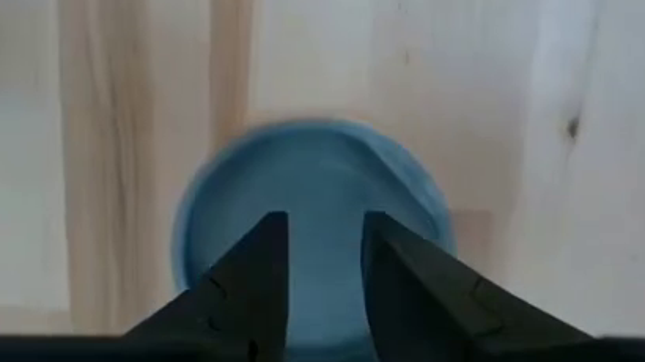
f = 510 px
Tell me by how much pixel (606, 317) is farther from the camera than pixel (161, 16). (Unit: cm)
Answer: 2.2 centimetres
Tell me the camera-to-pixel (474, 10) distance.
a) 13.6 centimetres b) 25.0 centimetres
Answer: a)
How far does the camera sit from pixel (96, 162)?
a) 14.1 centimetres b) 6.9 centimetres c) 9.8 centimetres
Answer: a)
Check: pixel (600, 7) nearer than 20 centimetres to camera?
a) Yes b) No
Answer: a)
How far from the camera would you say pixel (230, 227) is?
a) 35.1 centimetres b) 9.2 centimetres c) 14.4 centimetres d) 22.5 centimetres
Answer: c)
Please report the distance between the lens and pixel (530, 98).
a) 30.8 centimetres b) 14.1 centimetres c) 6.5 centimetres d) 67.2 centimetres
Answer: b)
